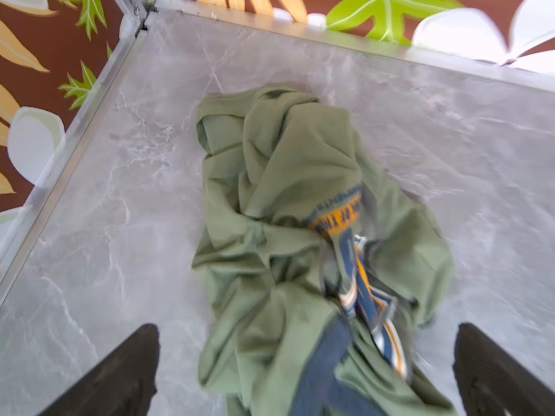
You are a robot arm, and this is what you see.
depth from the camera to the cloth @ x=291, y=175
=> 212 mm
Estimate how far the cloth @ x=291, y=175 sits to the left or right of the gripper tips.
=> Left by 8 mm
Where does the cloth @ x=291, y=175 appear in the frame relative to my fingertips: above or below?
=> Above
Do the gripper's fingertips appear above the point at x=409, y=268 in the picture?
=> No
